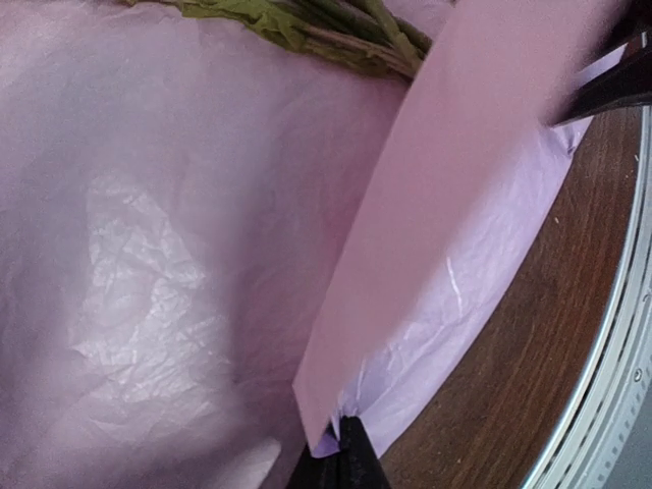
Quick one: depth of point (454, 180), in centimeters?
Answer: Roughly 10.2 cm from the viewpoint.
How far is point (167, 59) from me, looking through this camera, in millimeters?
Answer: The depth is 80 mm.
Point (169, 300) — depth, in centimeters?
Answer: That's 8.2 cm.
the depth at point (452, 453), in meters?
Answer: Estimated at 0.114 m.
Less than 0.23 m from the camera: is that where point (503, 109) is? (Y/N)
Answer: Y
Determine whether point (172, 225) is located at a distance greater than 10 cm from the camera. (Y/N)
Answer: N
